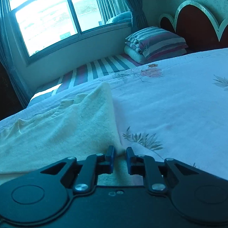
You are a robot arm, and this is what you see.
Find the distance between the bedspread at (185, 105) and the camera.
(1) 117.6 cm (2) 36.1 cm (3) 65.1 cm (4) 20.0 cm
(4) 20.0 cm
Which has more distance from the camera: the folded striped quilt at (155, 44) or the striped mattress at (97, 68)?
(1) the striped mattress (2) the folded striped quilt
(1) the striped mattress
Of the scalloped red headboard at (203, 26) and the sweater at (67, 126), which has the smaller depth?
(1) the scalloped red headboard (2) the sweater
(2) the sweater
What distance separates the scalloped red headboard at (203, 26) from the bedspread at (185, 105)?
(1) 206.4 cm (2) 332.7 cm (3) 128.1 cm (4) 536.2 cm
(3) 128.1 cm
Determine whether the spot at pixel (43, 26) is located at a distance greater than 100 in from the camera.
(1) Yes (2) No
(2) No
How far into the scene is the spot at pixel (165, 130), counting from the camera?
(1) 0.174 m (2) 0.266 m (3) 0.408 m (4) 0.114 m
(1) 0.174 m
